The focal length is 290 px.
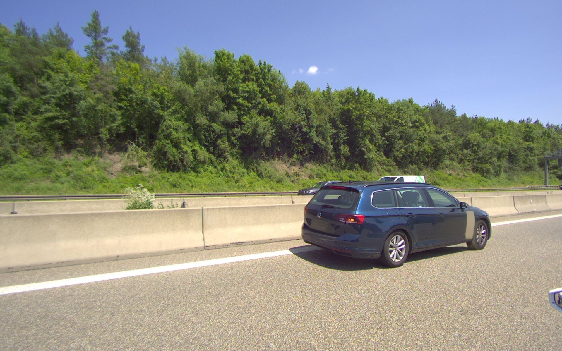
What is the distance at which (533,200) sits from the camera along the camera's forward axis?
47.0 feet

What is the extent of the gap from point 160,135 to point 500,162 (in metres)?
78.3

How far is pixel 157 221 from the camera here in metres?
5.61

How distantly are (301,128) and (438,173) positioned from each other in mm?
32319

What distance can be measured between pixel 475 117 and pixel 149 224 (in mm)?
87983

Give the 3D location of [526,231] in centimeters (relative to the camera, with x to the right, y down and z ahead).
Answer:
(706, 151, 836)

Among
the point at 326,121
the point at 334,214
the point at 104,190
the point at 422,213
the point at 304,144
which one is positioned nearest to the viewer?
the point at 334,214

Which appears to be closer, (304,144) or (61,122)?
(61,122)

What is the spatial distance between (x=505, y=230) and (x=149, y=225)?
9669 mm

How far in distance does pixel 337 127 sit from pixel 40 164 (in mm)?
36846

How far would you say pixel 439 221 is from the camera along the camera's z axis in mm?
5608

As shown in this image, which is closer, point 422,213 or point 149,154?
point 422,213

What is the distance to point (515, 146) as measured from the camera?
2915 inches

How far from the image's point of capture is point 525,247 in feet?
20.6

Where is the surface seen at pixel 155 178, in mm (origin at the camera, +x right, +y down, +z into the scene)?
(-13188, 81, 29800)

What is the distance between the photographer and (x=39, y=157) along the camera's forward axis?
88.6 feet

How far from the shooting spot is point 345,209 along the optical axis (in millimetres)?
4647

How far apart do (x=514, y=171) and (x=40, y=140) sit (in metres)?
97.3

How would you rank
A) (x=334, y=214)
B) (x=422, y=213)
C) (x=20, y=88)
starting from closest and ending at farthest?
(x=334, y=214) < (x=422, y=213) < (x=20, y=88)

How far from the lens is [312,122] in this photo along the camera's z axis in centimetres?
4311

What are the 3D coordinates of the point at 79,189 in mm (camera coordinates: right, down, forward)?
(-17001, 961, 24057)

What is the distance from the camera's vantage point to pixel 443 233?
5751 millimetres

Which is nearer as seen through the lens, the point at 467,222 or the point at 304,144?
the point at 467,222
